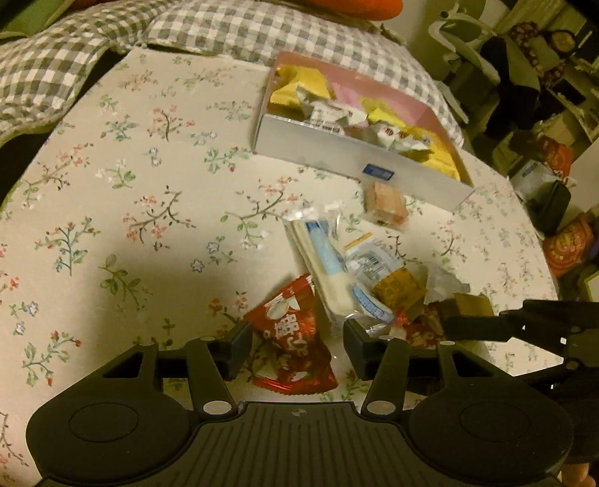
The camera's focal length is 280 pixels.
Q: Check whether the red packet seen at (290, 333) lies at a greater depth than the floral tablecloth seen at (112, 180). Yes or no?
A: no
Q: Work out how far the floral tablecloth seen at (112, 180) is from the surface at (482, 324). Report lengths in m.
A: approx. 0.293 m
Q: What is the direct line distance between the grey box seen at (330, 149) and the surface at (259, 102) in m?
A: approx. 0.121 m
